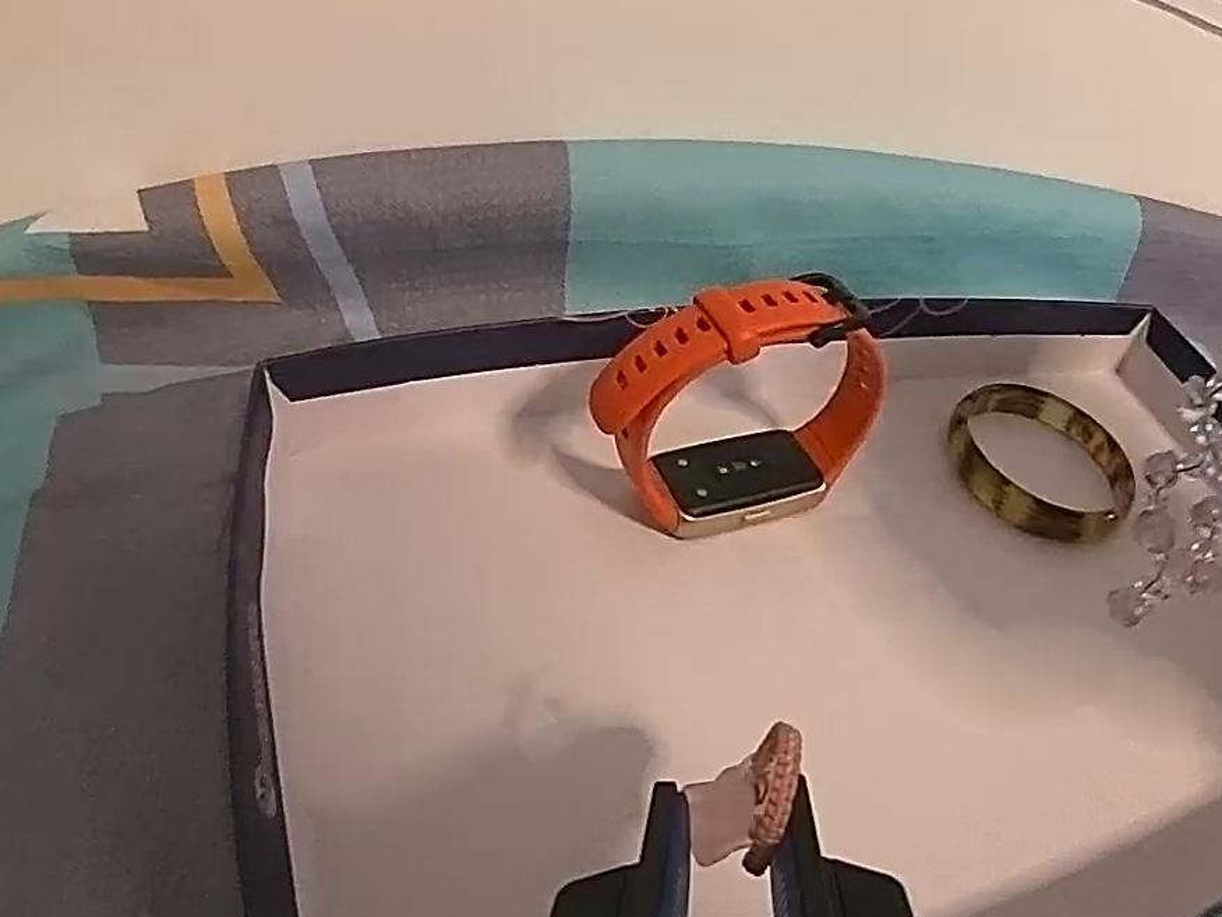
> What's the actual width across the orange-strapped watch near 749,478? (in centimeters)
6.6cm
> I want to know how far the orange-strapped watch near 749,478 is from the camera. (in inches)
8.3in
